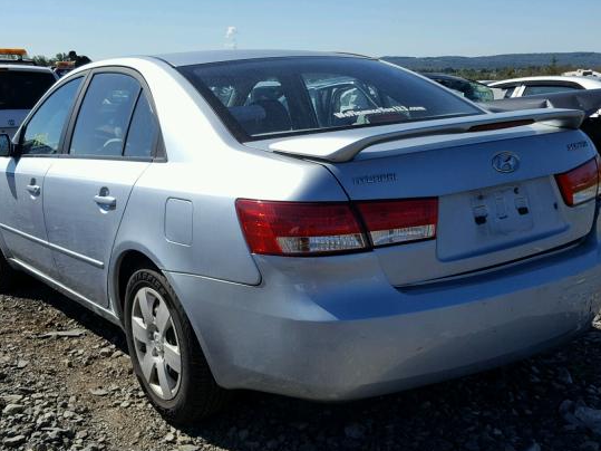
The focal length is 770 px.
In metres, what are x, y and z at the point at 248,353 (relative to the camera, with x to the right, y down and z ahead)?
(-0.19, 0.46, 2.73)

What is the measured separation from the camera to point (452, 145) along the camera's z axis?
2.73 metres

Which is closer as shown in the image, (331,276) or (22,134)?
(331,276)

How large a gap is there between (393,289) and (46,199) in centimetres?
233

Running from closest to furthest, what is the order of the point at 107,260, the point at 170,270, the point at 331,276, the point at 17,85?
1. the point at 331,276
2. the point at 170,270
3. the point at 107,260
4. the point at 17,85

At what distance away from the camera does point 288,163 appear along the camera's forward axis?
2.65 m

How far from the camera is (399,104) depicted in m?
3.52

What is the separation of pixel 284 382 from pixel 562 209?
126cm

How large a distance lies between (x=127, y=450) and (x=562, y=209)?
6.52 feet

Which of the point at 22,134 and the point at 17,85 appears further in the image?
the point at 17,85

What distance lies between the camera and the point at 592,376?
3.55 metres

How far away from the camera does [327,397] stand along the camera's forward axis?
8.71 ft

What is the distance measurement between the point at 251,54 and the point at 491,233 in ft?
5.56

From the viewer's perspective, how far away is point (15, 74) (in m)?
8.97

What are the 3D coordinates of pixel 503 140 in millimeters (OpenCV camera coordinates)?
(743, -312, 2841)

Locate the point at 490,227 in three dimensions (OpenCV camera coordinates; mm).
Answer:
(675, 6, 2756)

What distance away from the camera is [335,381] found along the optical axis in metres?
2.60

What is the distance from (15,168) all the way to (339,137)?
277 cm

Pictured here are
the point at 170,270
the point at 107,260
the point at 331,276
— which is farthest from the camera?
the point at 107,260

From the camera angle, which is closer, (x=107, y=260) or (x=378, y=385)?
(x=378, y=385)

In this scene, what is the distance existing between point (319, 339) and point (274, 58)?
1744 millimetres

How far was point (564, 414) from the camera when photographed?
319cm

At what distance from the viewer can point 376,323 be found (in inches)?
99.2
